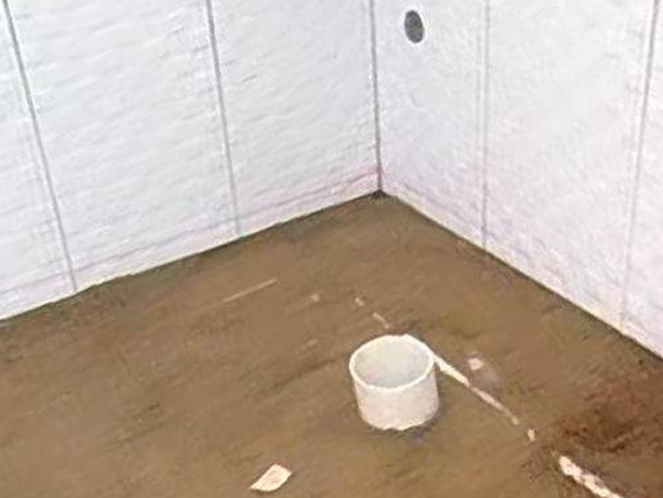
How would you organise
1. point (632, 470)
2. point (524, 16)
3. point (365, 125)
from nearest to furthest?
point (632, 470) < point (524, 16) < point (365, 125)

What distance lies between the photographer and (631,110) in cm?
98.5

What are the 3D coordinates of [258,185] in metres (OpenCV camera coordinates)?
(-0.107, -0.093, 1.360)

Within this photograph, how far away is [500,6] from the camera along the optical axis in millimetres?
1147

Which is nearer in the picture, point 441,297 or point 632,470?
point 632,470

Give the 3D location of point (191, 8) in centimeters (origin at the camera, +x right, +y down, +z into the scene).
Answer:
(-18.6, -31.8, 123.8)

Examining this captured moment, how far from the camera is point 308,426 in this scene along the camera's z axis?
3.404ft

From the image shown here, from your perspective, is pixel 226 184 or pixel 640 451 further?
pixel 226 184

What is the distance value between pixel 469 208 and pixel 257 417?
441 millimetres

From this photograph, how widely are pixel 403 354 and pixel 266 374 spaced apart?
19.7cm

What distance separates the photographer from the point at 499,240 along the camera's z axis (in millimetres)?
1255

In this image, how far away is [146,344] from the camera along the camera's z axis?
1210 mm

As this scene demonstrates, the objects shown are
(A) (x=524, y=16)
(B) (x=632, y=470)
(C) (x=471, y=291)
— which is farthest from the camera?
(C) (x=471, y=291)

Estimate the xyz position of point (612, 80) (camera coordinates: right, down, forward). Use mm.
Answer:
(298, -178, 1000)

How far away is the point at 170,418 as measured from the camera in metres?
1.084

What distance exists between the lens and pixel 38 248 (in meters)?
1.233

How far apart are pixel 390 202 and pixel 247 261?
0.247m

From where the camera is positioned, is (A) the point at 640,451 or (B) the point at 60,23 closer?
(A) the point at 640,451

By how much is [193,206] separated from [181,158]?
0.073 m

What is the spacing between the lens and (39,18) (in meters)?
1.145

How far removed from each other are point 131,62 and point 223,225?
0.895 ft

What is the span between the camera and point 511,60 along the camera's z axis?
3.789 ft

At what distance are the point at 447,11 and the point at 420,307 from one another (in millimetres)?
392
